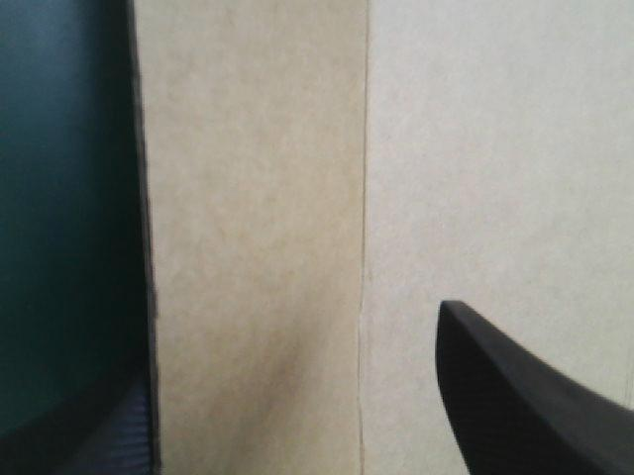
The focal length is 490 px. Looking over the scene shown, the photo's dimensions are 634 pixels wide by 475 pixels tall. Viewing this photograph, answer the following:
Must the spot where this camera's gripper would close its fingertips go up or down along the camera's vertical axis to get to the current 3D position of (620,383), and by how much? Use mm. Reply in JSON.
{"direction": "down", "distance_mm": 63}

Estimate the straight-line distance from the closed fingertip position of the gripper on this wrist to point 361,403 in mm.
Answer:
86

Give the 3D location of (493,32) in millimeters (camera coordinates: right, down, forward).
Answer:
(72, -73, 198)

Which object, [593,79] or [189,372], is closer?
[189,372]

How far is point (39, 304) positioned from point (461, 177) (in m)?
0.15

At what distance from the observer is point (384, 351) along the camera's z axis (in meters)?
0.20

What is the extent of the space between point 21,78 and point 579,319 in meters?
0.26

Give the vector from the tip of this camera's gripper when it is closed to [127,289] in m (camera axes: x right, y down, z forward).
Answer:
(-0.056, -0.009, 0.025)

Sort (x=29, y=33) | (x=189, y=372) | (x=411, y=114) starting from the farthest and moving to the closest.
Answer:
(x=411, y=114), (x=29, y=33), (x=189, y=372)

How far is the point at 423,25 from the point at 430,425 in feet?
0.54

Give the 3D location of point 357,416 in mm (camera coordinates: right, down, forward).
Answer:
(17, 78, 189)

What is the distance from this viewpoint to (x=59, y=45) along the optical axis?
0.13m

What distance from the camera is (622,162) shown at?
248 millimetres

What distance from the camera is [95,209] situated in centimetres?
13.8

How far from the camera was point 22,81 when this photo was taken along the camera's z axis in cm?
12.8

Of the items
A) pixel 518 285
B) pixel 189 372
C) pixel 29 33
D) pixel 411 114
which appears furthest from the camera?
pixel 518 285

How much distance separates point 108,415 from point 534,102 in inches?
8.04

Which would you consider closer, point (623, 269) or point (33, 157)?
point (33, 157)

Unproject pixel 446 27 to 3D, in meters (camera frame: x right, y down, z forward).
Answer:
(0.050, -0.071, 0.187)

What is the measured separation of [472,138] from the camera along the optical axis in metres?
0.20

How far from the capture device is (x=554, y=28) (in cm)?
21.3

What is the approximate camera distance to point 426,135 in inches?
7.47

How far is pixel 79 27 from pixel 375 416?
0.558 ft

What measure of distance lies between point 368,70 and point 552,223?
12.1 centimetres

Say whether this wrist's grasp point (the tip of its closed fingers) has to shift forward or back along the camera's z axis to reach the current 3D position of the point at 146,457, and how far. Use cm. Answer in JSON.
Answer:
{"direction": "back", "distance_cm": 3.6}

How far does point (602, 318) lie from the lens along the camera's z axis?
0.26 m

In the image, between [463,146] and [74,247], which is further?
[463,146]
